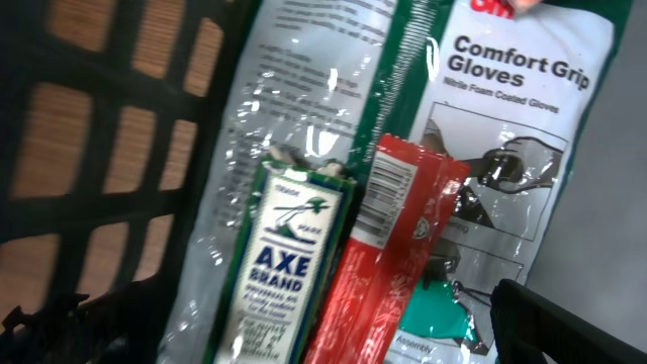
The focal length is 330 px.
the black-and-white barcode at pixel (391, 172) from gripper fingertips	2.0 inches.
